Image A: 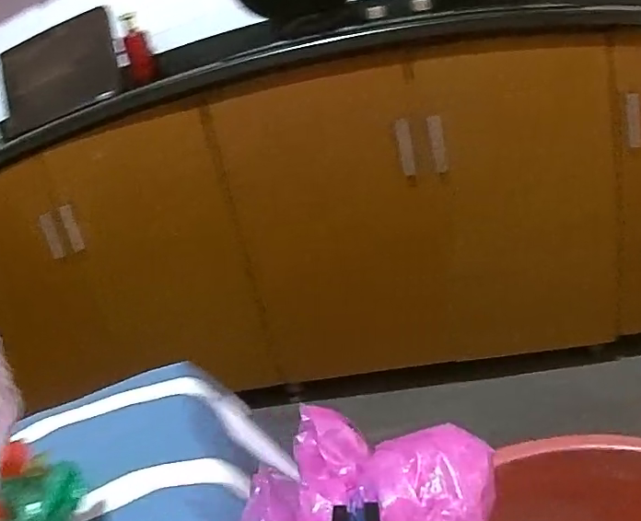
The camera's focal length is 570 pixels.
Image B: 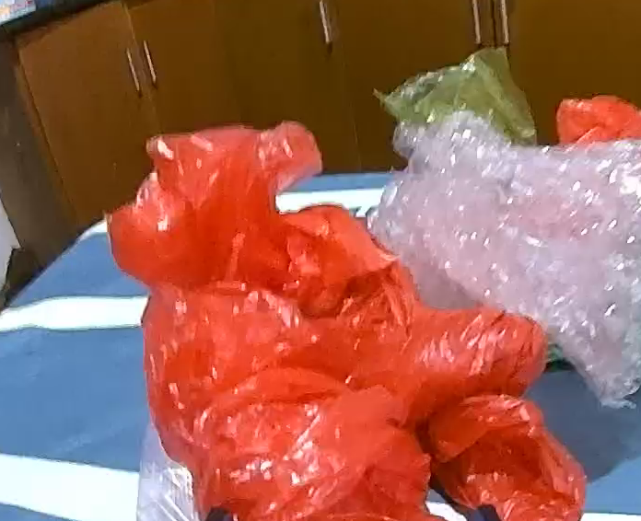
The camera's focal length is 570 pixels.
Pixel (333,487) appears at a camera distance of 117 mm.
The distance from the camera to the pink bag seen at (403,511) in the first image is 115 mm.
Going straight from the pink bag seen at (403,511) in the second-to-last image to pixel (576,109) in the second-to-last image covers 1019 mm.
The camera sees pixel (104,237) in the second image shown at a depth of 465 mm.
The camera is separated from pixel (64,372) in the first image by 1314 mm.
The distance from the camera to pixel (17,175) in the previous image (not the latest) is 1129 mm.
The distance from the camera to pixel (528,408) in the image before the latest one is 1085 mm.
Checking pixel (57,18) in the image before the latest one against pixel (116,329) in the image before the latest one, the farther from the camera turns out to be pixel (57,18) in the image before the latest one.
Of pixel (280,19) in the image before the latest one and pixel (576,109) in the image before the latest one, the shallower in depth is pixel (576,109) in the image before the latest one.
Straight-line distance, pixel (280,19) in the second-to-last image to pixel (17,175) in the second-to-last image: 674 mm.
